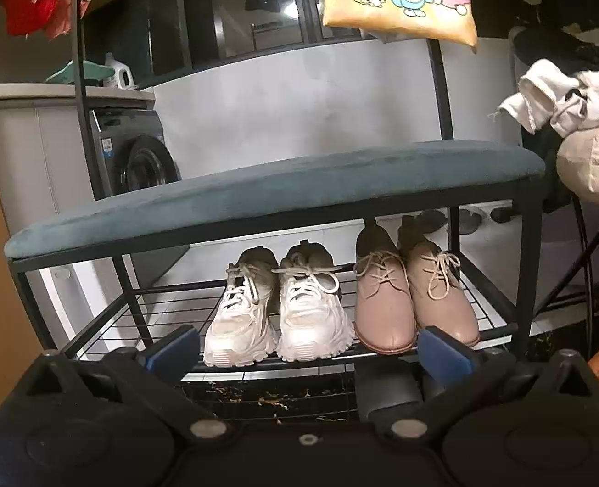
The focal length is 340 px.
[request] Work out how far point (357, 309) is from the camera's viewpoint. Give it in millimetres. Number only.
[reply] 471
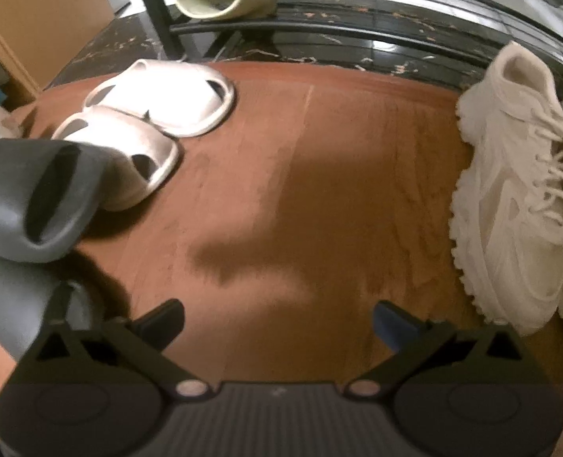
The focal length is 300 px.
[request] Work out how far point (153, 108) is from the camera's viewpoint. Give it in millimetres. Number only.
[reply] 257
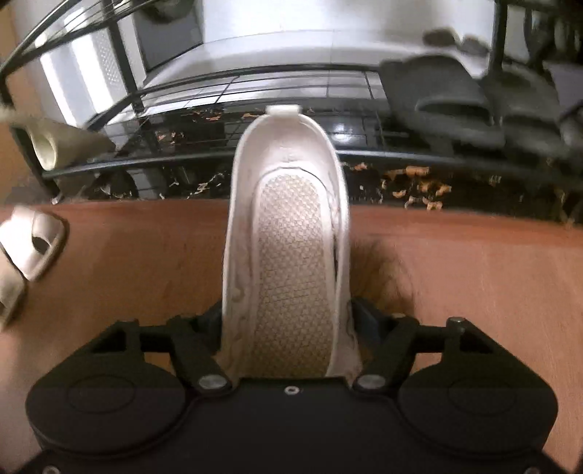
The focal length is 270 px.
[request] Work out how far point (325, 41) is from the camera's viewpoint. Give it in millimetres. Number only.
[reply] 899
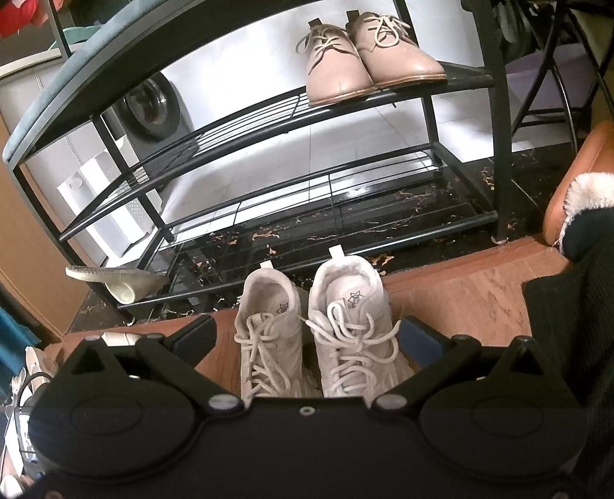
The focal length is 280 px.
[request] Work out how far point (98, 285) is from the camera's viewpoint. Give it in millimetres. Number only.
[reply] 485
